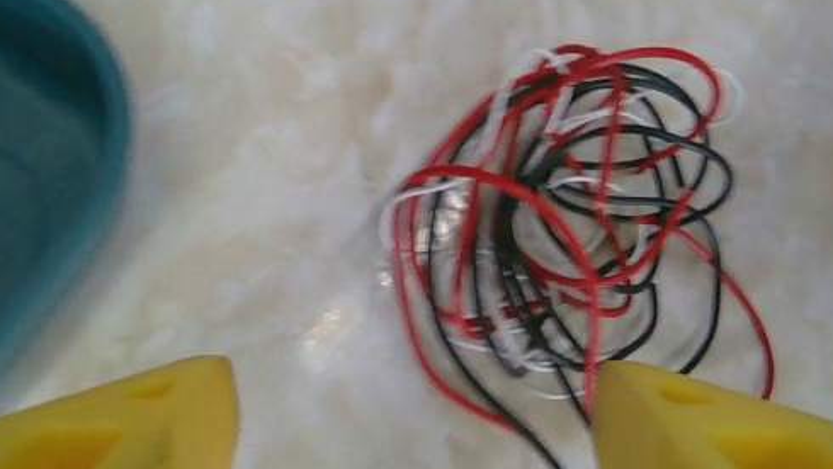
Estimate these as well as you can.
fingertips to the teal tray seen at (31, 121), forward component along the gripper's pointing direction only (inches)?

Roughly 5.7 inches.

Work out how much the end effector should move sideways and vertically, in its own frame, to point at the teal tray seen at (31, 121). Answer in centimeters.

13.6 centimeters left, then 2.3 centimeters down.

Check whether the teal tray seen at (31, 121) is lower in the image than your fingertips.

No.

